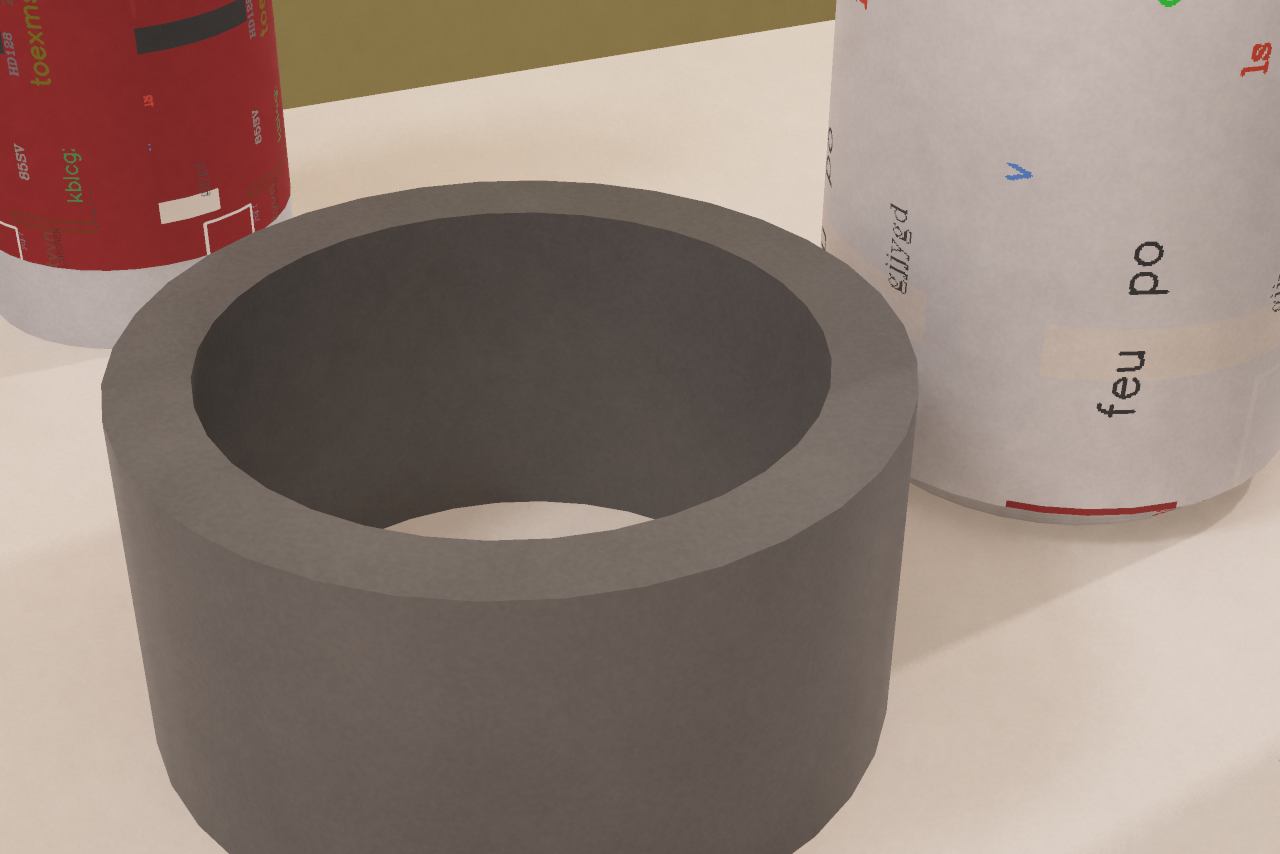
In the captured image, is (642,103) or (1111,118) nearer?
(1111,118)

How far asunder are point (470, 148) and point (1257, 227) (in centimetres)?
18.5

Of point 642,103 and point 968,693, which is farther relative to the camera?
point 642,103

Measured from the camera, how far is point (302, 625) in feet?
0.643

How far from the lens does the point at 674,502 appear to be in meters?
0.280

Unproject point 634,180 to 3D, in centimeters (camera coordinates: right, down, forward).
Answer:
(-0.1, -4.9, 38.2)

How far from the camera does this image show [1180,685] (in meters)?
0.253

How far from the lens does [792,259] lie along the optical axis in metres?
0.251

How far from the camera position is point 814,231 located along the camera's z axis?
14.31 inches

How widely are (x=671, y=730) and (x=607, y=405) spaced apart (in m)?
0.082

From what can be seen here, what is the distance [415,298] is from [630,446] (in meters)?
0.039

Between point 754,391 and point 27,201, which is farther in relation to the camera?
point 27,201

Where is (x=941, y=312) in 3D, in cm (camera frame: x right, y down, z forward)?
(4.2, -1.6, 26.6)

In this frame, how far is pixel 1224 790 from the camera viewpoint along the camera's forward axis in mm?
236

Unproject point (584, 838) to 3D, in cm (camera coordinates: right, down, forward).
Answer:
(-0.6, 4.5, 20.8)

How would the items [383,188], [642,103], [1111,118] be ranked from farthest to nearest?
[642,103] > [383,188] > [1111,118]

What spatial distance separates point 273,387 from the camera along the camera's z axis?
0.253 m

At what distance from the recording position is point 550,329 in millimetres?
271

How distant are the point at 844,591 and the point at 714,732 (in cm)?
2.1

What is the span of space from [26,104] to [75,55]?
0.013m

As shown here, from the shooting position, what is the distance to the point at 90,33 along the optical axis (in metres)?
0.294

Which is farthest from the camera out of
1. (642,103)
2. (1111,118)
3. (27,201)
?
(642,103)
